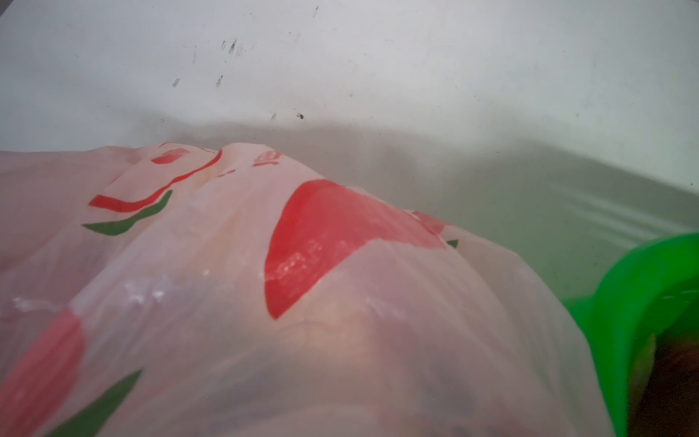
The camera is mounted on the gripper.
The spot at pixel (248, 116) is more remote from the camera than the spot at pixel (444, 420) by 16.4 centimetres.
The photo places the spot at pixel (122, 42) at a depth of 23.3 centimetres.
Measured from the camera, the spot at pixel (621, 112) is 22.1 centimetres away.
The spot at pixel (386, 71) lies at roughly 22.8 centimetres from the camera.
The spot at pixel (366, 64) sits 22.9 centimetres from the camera.
